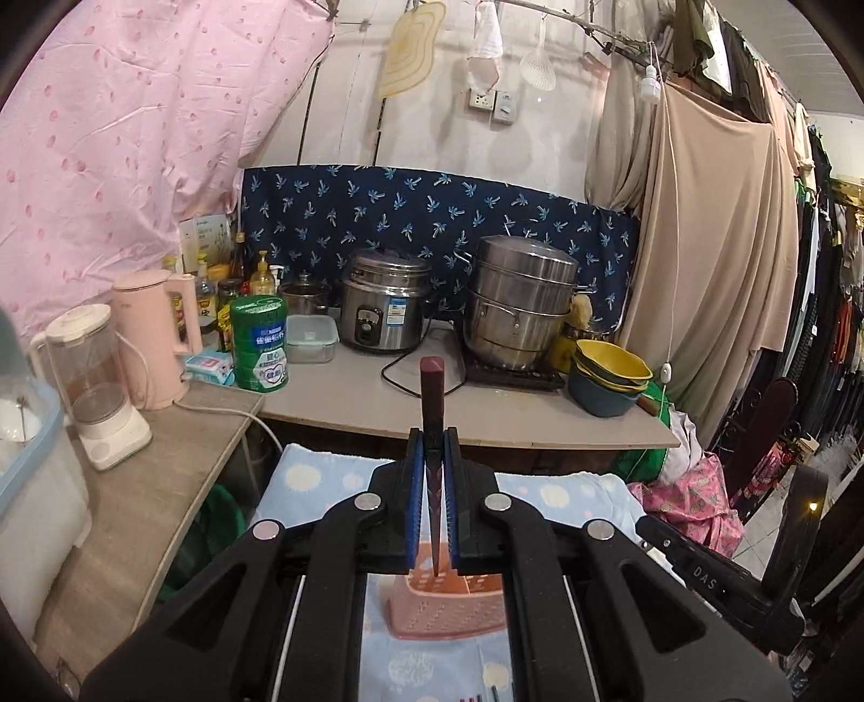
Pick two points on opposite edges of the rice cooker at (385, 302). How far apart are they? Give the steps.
Actual size ≈ 21.8 cm
Edges: (342, 296), (421, 308)
Size in the image = √((421 - 342)² + (308 - 296)²) = 80 px
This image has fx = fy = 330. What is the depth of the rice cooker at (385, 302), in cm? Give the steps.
Depth = focal length × actual size / size in the image = 330 × 21.8 / 80 = 89.9 cm
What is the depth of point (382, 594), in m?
0.331
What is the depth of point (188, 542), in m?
0.440
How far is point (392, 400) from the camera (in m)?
0.717
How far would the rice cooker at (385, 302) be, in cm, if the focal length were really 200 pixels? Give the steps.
Depth = focal length × actual size / size in the image = 200 × 21.8 / 80 = 54.5 cm
